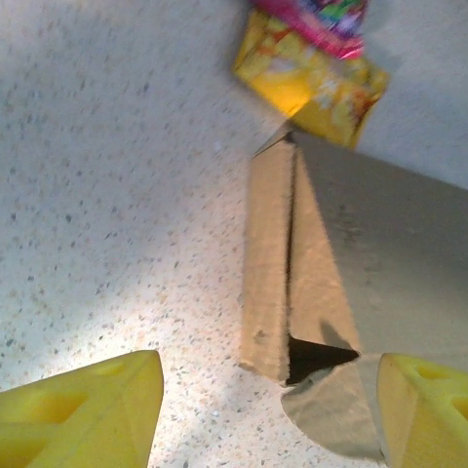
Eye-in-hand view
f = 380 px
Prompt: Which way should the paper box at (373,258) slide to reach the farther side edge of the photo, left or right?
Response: left

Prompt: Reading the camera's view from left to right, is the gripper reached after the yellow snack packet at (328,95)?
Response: no

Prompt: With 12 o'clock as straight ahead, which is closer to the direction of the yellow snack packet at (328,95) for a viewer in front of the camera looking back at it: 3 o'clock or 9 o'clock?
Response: 9 o'clock

